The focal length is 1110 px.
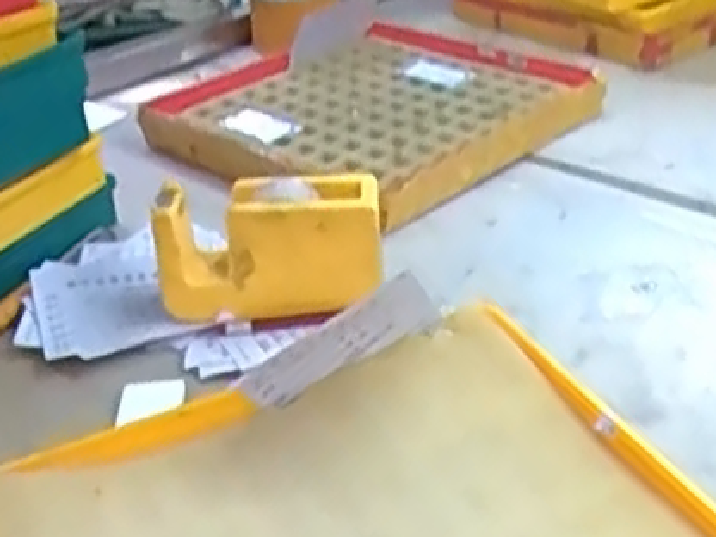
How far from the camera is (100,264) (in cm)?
72.3

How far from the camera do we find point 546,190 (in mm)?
810

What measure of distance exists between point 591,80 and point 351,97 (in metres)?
0.200

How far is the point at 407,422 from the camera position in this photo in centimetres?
50.1

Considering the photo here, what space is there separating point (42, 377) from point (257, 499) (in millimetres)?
206

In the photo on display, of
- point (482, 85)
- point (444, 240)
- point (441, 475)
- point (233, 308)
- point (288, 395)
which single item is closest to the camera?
point (441, 475)

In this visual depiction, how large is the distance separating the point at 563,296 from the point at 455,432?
203 millimetres

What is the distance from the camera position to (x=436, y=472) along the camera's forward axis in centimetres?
47.6

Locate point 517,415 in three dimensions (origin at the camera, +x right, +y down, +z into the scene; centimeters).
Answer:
(7.1, 6.6, 49.4)

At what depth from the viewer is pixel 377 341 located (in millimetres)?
536

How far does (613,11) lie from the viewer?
0.994 metres

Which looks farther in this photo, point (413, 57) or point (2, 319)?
point (413, 57)

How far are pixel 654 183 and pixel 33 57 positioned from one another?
1.443 feet

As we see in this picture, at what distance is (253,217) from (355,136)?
257 millimetres

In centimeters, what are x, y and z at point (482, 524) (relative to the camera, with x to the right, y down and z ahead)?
(5.1, 10.4, 45.2)

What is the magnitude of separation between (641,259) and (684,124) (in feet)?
0.697

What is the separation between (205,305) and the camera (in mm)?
670

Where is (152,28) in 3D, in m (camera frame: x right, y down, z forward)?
(-0.206, -0.241, 1.125)

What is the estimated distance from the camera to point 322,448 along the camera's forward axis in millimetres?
493

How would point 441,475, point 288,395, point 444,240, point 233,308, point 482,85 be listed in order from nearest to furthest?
point 441,475 → point 288,395 → point 233,308 → point 444,240 → point 482,85

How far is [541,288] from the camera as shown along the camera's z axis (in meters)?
0.678

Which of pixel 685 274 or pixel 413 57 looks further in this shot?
pixel 413 57

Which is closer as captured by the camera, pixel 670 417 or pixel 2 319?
pixel 670 417
